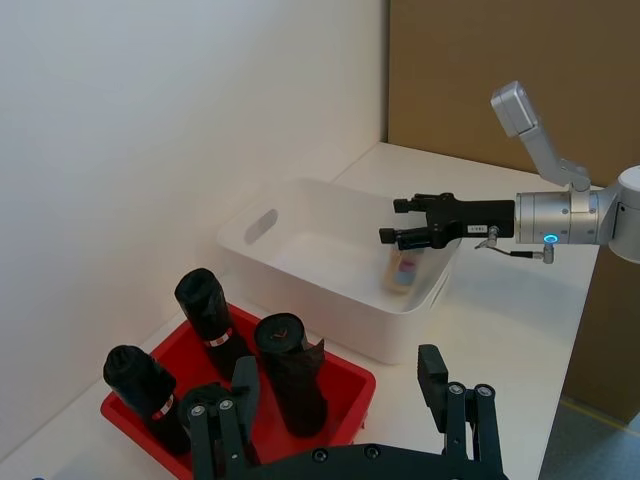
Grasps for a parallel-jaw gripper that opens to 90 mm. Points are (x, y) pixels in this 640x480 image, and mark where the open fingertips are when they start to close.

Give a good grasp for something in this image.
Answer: [[264, 383], [312, 330]]

